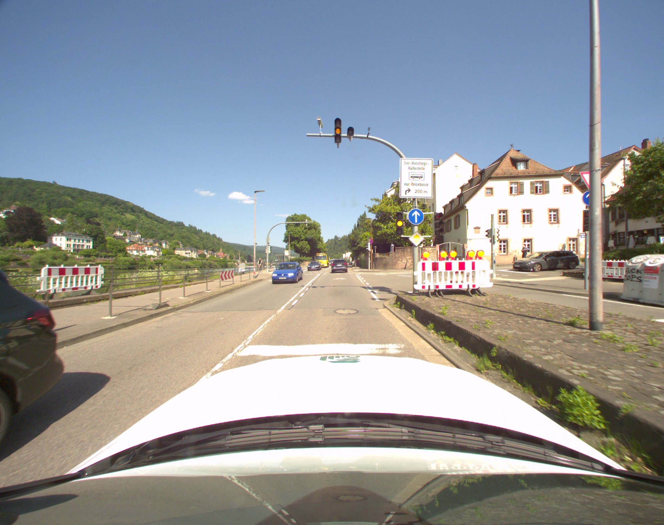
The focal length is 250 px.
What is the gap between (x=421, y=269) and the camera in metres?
7.48

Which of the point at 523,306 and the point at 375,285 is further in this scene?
the point at 375,285

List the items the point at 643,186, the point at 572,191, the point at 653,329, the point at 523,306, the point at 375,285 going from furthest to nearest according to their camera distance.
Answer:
the point at 572,191, the point at 643,186, the point at 375,285, the point at 523,306, the point at 653,329

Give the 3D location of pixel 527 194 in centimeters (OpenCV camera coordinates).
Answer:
(2029, -696, 2644)

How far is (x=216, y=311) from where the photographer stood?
7.86 m

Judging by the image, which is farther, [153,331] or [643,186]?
[643,186]

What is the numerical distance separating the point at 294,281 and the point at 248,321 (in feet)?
35.9

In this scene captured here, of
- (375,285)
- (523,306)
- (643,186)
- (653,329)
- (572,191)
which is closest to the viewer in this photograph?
(653,329)

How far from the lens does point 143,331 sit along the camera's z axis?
219 inches

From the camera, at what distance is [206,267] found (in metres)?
17.9

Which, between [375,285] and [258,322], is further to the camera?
[375,285]

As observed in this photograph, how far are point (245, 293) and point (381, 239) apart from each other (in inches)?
950

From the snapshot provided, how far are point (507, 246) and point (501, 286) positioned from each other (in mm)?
17693

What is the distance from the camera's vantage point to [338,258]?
89.1ft

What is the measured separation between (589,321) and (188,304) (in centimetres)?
1082

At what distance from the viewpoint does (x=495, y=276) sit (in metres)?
15.8

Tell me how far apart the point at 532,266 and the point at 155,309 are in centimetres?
2269

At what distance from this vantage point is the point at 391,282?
15.2 m

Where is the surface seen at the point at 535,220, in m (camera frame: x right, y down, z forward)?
(20.99, -4.18, 26.26)

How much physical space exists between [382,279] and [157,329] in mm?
13732

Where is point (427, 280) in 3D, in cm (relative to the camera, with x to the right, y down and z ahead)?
(573, 124, 1570)

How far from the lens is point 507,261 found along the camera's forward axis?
26479 mm

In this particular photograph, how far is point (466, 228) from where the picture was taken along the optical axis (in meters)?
27.2
